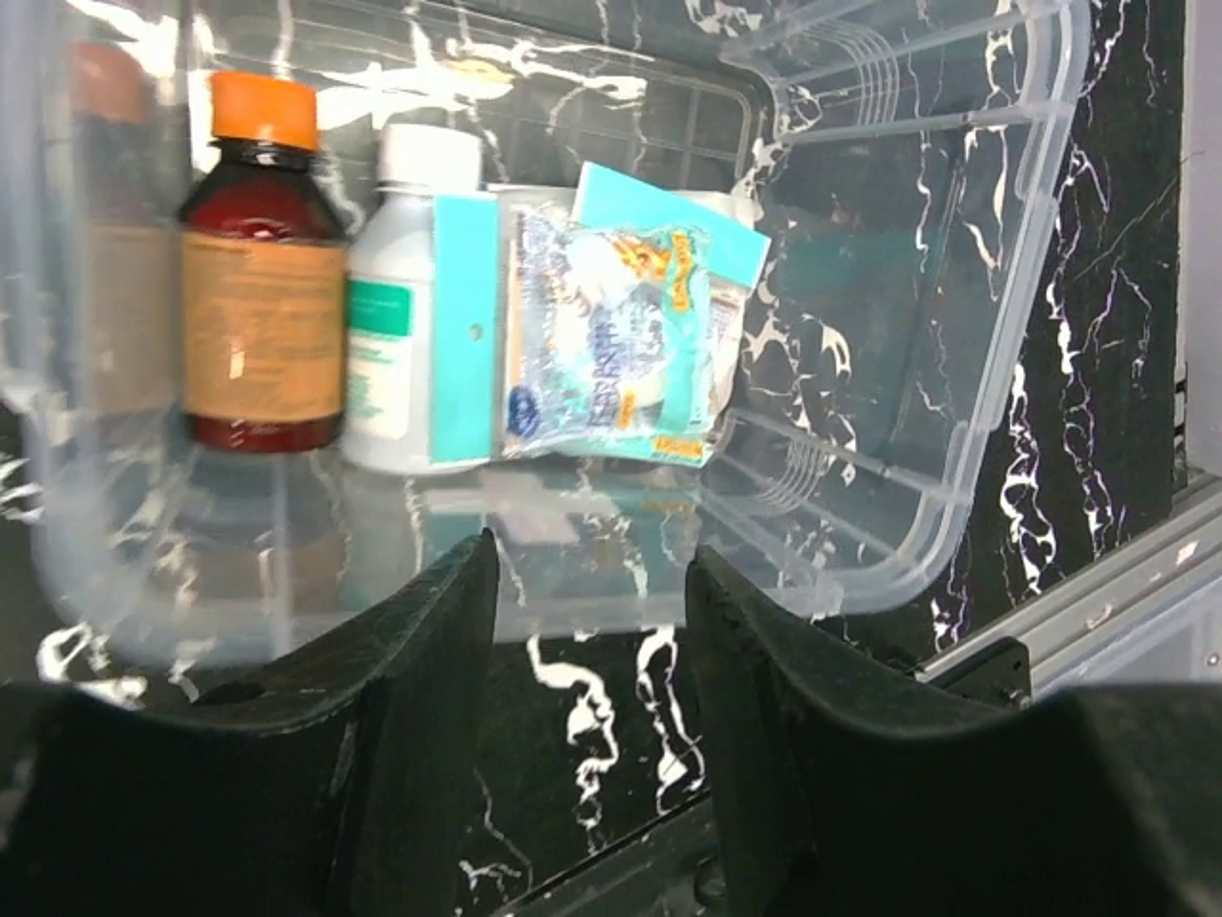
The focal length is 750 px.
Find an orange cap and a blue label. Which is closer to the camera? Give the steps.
Orange cap: pixel (256, 106), depth ≈ 19.0 cm
Blue label: pixel (524, 405), depth ≈ 23.5 cm
Comparison: 19.0 < 23.5
Closer: orange cap
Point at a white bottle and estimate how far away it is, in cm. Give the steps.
Location: (426, 161)
Edges: (411, 125), (411, 474)
Size in pixels = 474 - 125 = 349 px
Real size ≈ 9.9 cm
Depth = focal length * real size / size in pixels = 750 * 9.9 / 349 = 21.3 cm
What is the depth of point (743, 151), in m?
0.282
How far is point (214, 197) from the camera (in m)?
0.190
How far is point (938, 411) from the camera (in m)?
0.213
